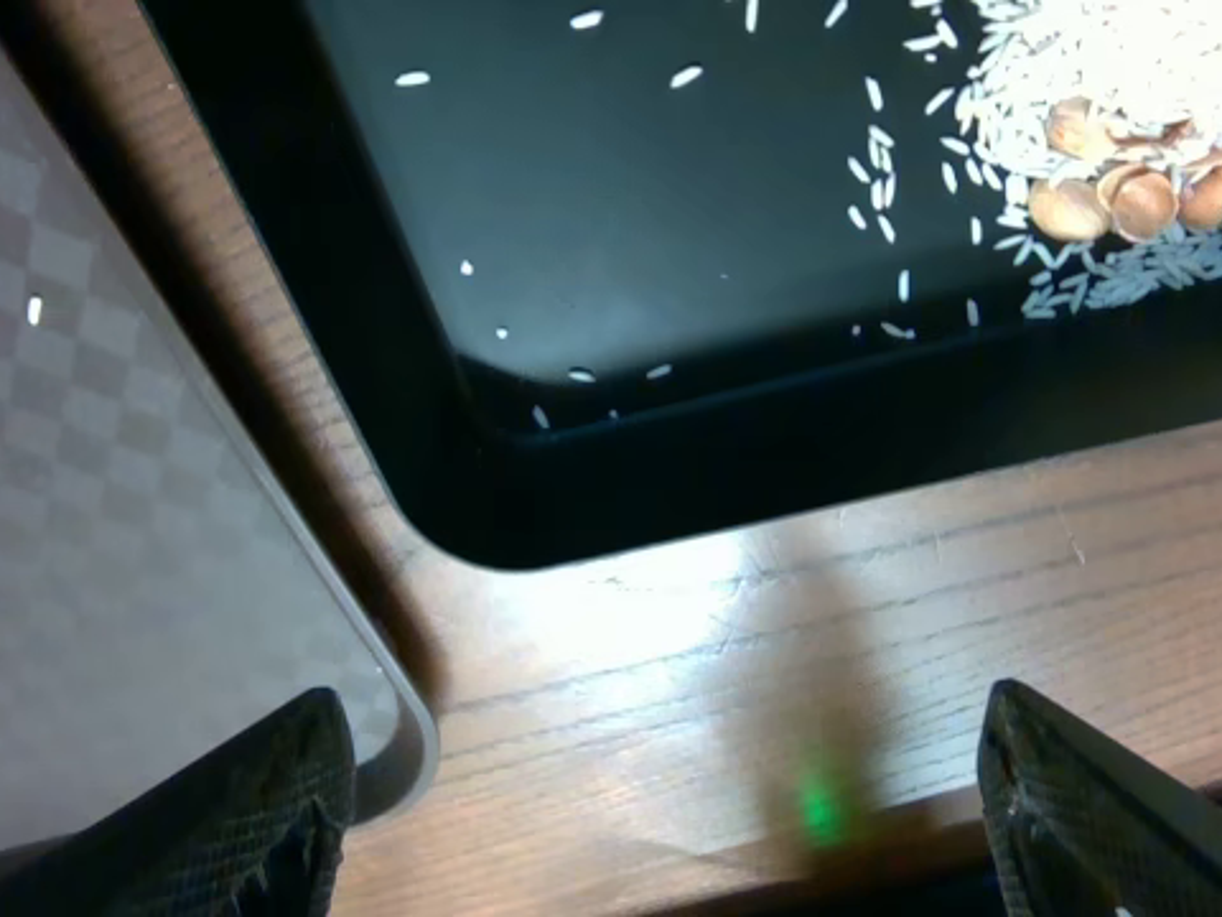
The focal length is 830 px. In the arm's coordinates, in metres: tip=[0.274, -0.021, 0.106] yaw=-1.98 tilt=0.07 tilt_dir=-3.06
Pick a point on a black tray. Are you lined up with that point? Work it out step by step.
Black tray: pixel (637, 202)
Going straight down, the gripper lands at: (635, 366)
Gap right in the image ≈ 0.000 m
Gap up in the image ≈ 0.039 m
Image right, in the arm's axes = (cos(yaw), sin(yaw)) = (cos(-1.98), sin(-1.98)) = (-0.398, -0.917)
Image up, in the arm's axes = (-sin(yaw), cos(yaw)) = (0.917, -0.398)
Move = gap right × image right + gap up × image up = 0.000 × (-0.398, -0.917) + 0.039 × (0.917, -0.398) = (0.036, -0.016) m
New position = tip + move = (0.274, -0.021) + (0.036, -0.016) = (0.310, -0.037) m
Distance to move = √(0.036² + (-0.016)²) = 0.039 m
Lined up (within 0.02 m)? 0.039 ≥ 0.02, so no
